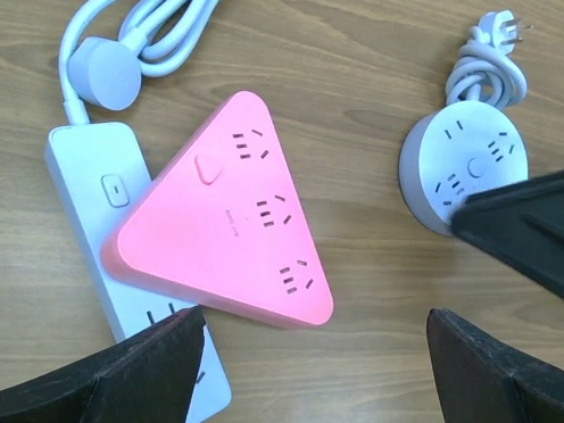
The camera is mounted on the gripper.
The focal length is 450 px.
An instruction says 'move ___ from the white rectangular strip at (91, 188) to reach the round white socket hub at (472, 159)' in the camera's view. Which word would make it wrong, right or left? left
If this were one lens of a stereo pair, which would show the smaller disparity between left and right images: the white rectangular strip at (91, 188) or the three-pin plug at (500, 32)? the three-pin plug
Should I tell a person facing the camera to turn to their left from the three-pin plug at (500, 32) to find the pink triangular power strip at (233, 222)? no
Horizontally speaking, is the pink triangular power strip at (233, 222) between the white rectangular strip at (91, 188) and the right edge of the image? yes
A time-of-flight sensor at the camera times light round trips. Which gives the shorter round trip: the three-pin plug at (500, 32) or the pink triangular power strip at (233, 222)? the pink triangular power strip
